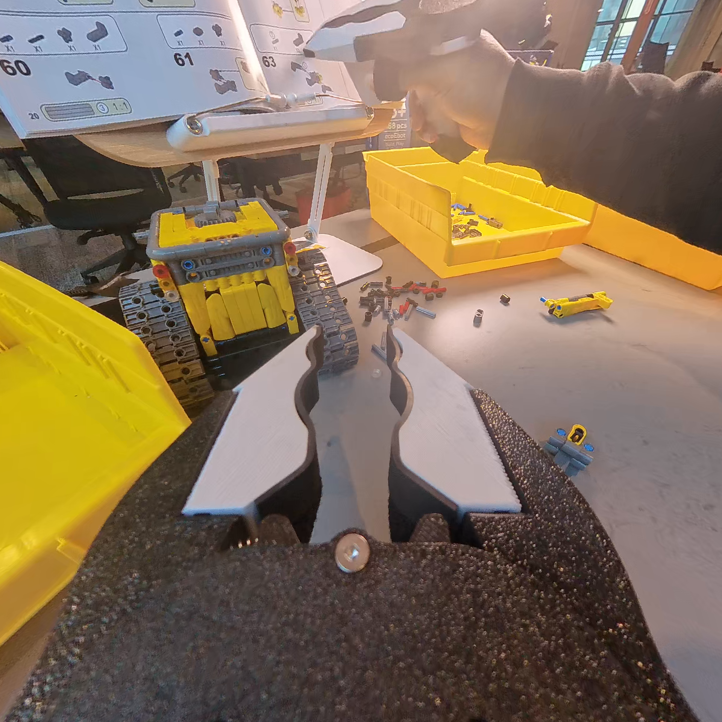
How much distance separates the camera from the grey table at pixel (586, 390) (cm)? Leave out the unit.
24.4
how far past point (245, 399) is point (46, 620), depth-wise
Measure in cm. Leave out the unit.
5.2
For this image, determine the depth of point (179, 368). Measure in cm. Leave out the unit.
20.7
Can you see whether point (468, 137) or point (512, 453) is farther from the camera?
point (468, 137)
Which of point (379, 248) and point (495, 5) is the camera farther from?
point (379, 248)
